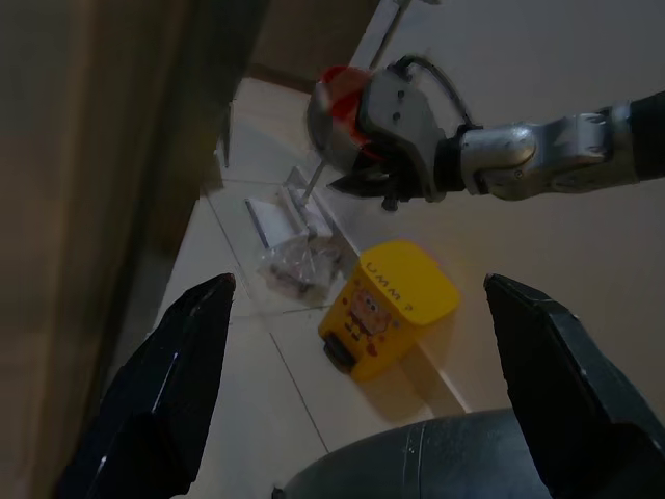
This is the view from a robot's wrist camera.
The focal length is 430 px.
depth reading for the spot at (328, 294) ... 994 millimetres
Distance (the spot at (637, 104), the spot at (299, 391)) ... 788 millimetres
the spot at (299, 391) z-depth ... 893 millimetres
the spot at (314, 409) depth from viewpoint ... 886 millimetres
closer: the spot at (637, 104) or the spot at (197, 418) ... The spot at (197, 418)
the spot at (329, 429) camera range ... 877 millimetres
